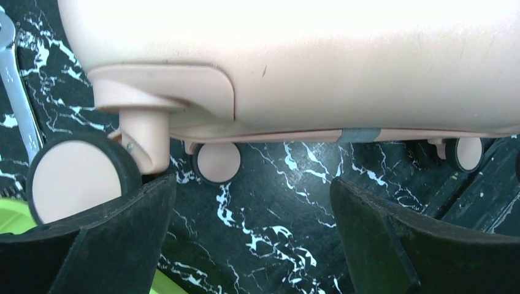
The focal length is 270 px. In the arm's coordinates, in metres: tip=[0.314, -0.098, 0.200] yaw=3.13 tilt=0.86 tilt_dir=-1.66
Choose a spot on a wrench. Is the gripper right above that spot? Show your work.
Wrench: pixel (18, 99)
Spot straight below the gripper: (240, 161)
Error right in the image ≈ -0.257 m
Error up in the image ≈ 0.074 m
Image right, in the arm's axes = (cos(yaw), sin(yaw)) = (cos(3.13), sin(3.13)) = (-1.000, 0.012)
Image up, in the arm's axes = (-sin(yaw), cos(yaw)) = (-0.012, -1.000)
Move = error right × image right + error up × image up = -0.257 × (-1.000, 0.012) + 0.074 × (-0.012, -1.000) = (0.256, -0.077) m
Target = tip + move = (0.314, -0.098) + (0.256, -0.077) = (0.570, -0.175) m
Distance to move = √(0.256² + (-0.077)²) = 0.267 m
Lined up (within 0.02 m)? 0.267 ≥ 0.02, so no
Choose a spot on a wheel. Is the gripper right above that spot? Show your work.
Wheel: pixel (215, 158)
Spot straight below the gripper: (240, 161)
Error right in the image ≈ -0.029 m
Error up in the image ≈ 0.004 m
Image right, in the arm's axes = (cos(yaw), sin(yaw)) = (cos(3.13), sin(3.13)) = (-1.000, 0.012)
Image up, in the arm's axes = (-sin(yaw), cos(yaw)) = (-0.012, -1.000)
Move = error right × image right + error up × image up = -0.029 × (-1.000, 0.012) + 0.004 × (-0.012, -1.000) = (0.029, -0.004) m
Target = tip + move = (0.314, -0.098) + (0.029, -0.004) = (0.343, -0.102) m
Distance to move = √(0.029² + (-0.004)²) = 0.029 m
Lined up (within 0.02 m)? 0.029 ≥ 0.02, so no
